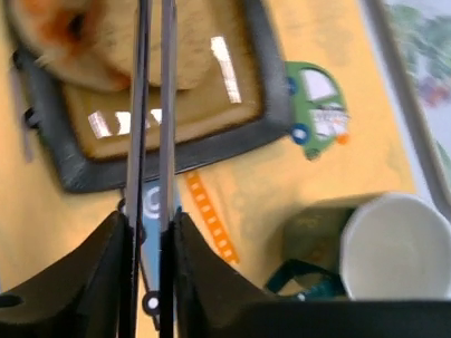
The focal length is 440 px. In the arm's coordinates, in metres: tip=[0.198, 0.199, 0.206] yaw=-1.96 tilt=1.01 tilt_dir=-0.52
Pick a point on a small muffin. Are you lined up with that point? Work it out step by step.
Small muffin: at (115, 34)
Spot straight below the gripper: (106, 221)
Error right in the image ~ -0.004 m
Error up in the image ~ 0.117 m
Image right, in the arm's axes = (cos(yaw), sin(yaw)) = (cos(-1.96), sin(-1.96)) = (-0.379, -0.925)
Image up, in the arm's axes = (-sin(yaw), cos(yaw)) = (0.925, -0.379)
Move = error right * image right + error up * image up = -0.004 * (-0.379, -0.925) + 0.117 * (0.925, -0.379) = (0.110, -0.041) m
New position = tip + move = (0.198, 0.199) + (0.110, -0.041) = (0.308, 0.158) m
Length of the move = sqrt(0.110**2 + (-0.041)**2) = 0.117 m
Lined up (within 0.02 m)? 0.117 >= 0.02, so no
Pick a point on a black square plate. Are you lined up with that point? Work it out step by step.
Black square plate: at (83, 175)
Spot straight below the gripper: (106, 221)
Error right in the image ~ -0.019 m
Error up in the image ~ 0.033 m
Image right, in the arm's axes = (cos(yaw), sin(yaw)) = (cos(-1.96), sin(-1.96)) = (-0.379, -0.925)
Image up, in the arm's axes = (-sin(yaw), cos(yaw)) = (0.925, -0.379)
Move = error right * image right + error up * image up = -0.019 * (-0.379, -0.925) + 0.033 * (0.925, -0.379) = (0.038, 0.005) m
New position = tip + move = (0.198, 0.199) + (0.038, 0.005) = (0.236, 0.204) m
Length of the move = sqrt(0.038**2 + 0.005**2) = 0.038 m
Lined up (within 0.02 m)? 0.038 >= 0.02, so no
